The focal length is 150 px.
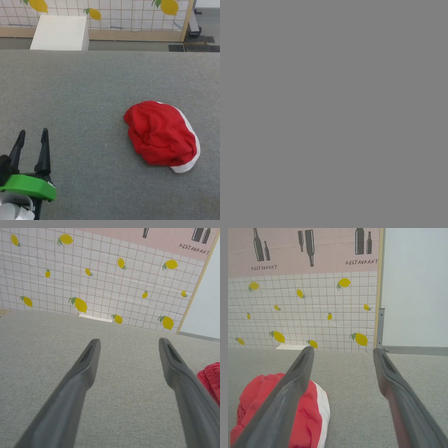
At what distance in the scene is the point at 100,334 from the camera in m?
0.39

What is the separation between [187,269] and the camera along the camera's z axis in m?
0.80

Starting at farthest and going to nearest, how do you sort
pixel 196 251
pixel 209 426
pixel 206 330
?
pixel 206 330, pixel 196 251, pixel 209 426

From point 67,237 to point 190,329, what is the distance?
105.0cm

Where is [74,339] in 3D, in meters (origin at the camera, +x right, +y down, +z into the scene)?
(-0.083, 0.003, 0.356)

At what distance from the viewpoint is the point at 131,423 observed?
209 mm

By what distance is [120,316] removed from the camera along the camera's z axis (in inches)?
38.69

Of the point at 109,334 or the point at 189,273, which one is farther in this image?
the point at 189,273

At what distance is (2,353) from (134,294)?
0.76 m

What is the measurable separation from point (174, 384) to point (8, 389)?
0.811ft

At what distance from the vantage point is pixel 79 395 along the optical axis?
0.07m

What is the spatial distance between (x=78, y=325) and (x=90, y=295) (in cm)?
55.7

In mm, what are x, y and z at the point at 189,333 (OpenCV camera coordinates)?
(649, -38, 1164)

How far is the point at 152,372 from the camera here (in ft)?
0.96

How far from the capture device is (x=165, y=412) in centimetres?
22.8

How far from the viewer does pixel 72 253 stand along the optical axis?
0.81 m

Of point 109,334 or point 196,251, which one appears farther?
point 196,251

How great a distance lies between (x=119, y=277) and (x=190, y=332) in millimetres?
737

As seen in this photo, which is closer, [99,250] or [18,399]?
[18,399]

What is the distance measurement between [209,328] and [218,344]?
0.79 meters

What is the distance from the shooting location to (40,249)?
81.9 centimetres

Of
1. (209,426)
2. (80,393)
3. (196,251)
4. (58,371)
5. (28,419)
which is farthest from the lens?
(196,251)

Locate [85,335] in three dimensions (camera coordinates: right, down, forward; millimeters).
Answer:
(-59, -8, 380)
